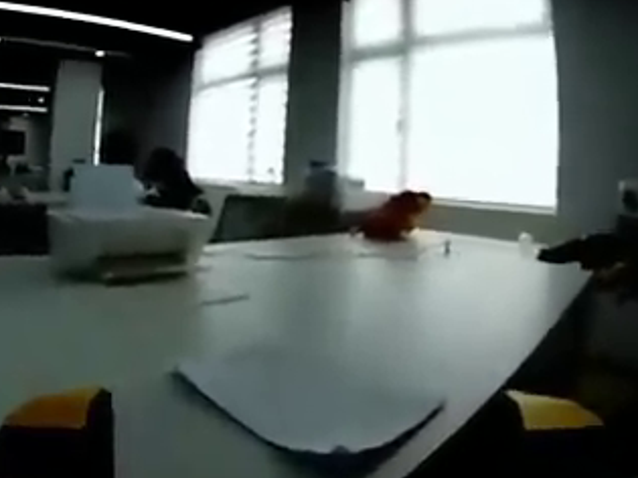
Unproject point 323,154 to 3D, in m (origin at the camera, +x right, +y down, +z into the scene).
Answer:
(0.036, -0.677, 3.413)

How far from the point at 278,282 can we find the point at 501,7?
2444 millimetres

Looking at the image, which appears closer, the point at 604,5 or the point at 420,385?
the point at 420,385

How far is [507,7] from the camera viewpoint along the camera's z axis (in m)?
2.310

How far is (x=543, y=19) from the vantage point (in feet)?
7.090

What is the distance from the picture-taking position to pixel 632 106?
1843 millimetres

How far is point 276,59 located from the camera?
3.757 metres

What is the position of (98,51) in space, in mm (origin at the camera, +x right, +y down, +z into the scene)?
(-2869, -2397, 4636)

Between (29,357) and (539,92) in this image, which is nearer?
(29,357)

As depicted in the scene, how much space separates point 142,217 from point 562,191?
2.250 metres

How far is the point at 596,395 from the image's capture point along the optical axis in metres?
1.845

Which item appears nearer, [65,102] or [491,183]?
[491,183]

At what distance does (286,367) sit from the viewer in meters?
0.582

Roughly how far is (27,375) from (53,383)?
43mm

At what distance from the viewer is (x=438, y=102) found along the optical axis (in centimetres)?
276.6

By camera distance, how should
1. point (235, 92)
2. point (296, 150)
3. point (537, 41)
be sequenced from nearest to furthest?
1. point (537, 41)
2. point (296, 150)
3. point (235, 92)

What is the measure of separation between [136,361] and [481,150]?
8.337 feet

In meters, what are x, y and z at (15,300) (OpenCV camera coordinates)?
(-0.586, 0.136, 0.674)

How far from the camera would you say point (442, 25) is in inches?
104.63

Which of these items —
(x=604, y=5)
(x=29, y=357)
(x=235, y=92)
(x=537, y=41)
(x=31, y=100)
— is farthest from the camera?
(x=31, y=100)

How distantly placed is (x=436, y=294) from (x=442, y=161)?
1.960 m

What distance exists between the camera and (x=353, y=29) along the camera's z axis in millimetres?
3199

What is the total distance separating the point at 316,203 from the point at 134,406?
250.2 centimetres
